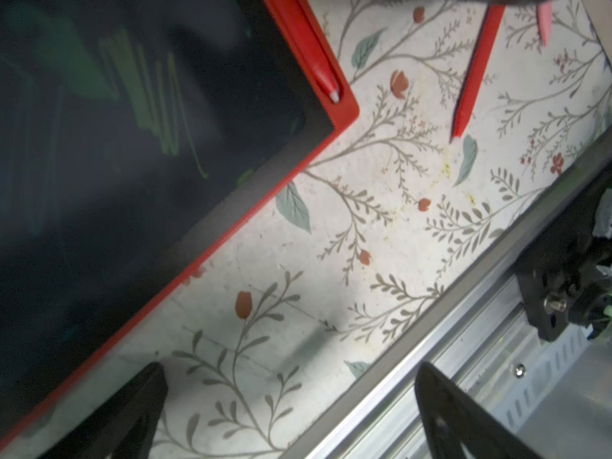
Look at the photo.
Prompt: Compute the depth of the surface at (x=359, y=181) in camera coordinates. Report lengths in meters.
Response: 0.12 m

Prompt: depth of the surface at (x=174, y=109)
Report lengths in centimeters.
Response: 8 cm

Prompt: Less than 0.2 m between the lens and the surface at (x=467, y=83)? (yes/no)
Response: Yes

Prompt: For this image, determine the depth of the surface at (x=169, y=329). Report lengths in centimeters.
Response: 9 cm

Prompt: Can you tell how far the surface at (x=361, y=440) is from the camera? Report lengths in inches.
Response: 6 in

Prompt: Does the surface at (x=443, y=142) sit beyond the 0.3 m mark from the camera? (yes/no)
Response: No

